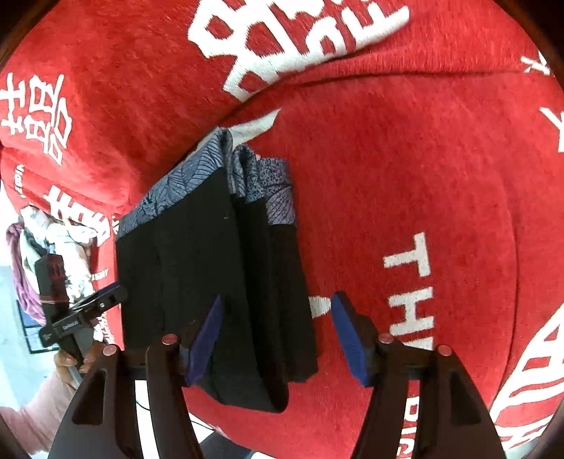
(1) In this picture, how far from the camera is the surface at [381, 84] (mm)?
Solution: 141
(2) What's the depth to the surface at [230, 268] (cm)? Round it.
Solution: 14
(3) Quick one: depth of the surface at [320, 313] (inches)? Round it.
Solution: 6
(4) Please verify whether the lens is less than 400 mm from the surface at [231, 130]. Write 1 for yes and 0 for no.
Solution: 1
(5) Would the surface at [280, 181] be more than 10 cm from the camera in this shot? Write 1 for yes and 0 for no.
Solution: 1
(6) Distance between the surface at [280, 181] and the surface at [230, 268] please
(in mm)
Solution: 73
